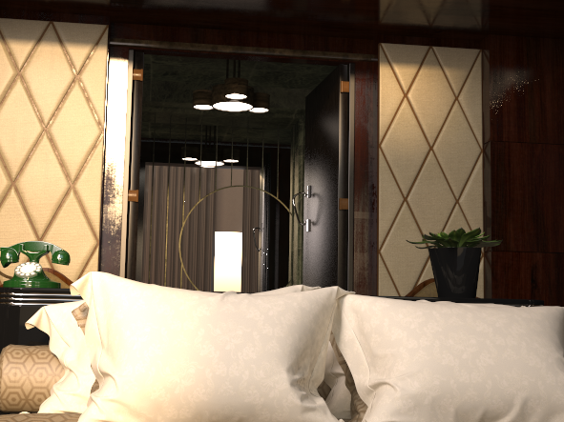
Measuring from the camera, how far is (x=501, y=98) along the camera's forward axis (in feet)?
15.5

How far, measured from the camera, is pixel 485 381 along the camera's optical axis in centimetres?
152

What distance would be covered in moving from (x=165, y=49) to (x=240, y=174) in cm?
193

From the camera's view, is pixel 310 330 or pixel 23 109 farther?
pixel 23 109

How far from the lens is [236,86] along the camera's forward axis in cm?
521

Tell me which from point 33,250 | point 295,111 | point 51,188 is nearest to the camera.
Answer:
point 33,250

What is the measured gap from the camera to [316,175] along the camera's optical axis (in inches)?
208

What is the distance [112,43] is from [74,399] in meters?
3.17

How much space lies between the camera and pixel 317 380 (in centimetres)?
164

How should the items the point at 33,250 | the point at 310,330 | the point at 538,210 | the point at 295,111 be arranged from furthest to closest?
the point at 295,111 > the point at 538,210 > the point at 33,250 > the point at 310,330

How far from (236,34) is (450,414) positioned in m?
3.58

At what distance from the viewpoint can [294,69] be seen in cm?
582

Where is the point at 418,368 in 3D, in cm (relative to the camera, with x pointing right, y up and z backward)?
(25, -28, -153)

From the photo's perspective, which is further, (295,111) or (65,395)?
(295,111)

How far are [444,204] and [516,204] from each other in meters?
0.39

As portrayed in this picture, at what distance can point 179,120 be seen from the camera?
6.48 m

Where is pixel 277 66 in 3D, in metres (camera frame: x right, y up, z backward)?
(-0.03, 0.99, -5.76)

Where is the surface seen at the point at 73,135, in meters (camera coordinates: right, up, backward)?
(-1.10, 0.40, -4.43)

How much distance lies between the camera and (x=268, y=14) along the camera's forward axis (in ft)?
14.8

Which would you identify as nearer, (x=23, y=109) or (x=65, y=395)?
(x=65, y=395)

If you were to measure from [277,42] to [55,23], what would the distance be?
1217 mm

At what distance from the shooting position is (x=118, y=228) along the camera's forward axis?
14.9 ft

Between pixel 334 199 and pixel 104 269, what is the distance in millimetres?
1355
